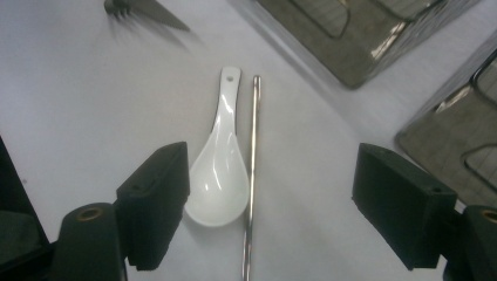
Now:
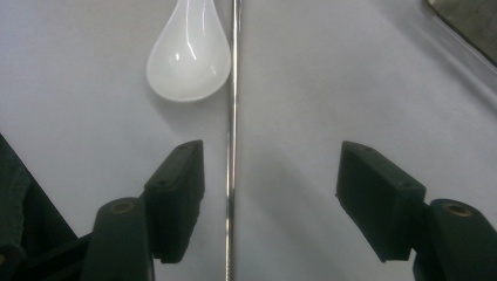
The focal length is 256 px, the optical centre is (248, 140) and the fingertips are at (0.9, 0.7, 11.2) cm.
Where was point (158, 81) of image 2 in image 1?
[191, 206]
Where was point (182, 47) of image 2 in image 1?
[210, 179]
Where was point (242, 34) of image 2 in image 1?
[258, 166]
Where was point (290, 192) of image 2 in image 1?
out of view
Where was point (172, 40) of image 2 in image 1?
[203, 171]
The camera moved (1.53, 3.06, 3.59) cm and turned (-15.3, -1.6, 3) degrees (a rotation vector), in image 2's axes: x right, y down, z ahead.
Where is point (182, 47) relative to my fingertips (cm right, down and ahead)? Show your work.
In image 1: (210, 179)
Lens distortion: small
Corrected for the turn = (210, 179) rotated by (15.3, 1.6, -3) degrees = (218, 112)
Shift in y = 112 - 47 = 65 px
Pixels from centre = 112 - 140 = -28 px
Depth = (focal length × move down - pixels from centre × move ahead) / shift = (256 × 3.06 - (-28) × 3.59) / 65 = (783.36 - (-100.52)) / 65 = 883.88 / 65 = 13.6 cm
Right of the camera = (x - centre x) × depth / focal length = (182 - 248) × 13.6 / 256 = -3.5 cm
Down from the camera = (y - centre y) × depth / focal length = (47 - 140) × 13.6 / 256 = -4.9 cm
From the fingertips = (right, down, depth) - fingertips = (-3.5, -4.9, 13.6) - (0.9, 0.7, 11.2) = (-4.4, -5.6, 2.4) cm
Would closing now pinch that exact spot? no
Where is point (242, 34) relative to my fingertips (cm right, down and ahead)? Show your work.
In image 1: (258, 166)
Lens distortion: small
Corrected for the turn = (258, 166) rotated by (15.3, 1.6, -3) degrees = (265, 96)
Shift in y = 96 - 34 = 62 px
Pixels from centre = 96 - 140 = -44 px
Depth = (focal length × move down - pixels from centre × move ahead) / shift = (256 × 3.06 - (-44) × 3.59) / 62 = (783.36 - (-157.96)) / 62 = 941.32 / 62 = 15.2 cm
Right of the camera = (x - centre x) × depth / focal length = (242 - 248) × 15.2 / 256 = -0.4 cm
Down from the camera = (y - centre y) × depth / focal length = (34 - 140) × 15.2 / 256 = -6.3 cm
From the fingertips = (right, down, depth) - fingertips = (-0.4, -6.3, 15.2) - (0.9, 0.7, 11.2) = (-1.3, -7.0, 4.0) cm
Would closing now pinch that exact spot? no
